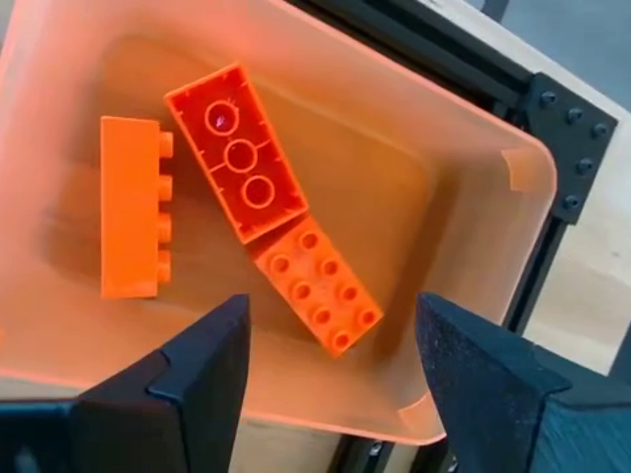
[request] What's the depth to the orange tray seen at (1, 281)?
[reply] around 146 mm
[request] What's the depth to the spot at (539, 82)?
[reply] around 211 mm
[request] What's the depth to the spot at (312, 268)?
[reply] around 190 mm
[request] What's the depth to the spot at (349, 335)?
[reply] around 196 mm
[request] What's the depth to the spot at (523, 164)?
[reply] around 176 mm
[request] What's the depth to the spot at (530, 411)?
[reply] around 64 mm
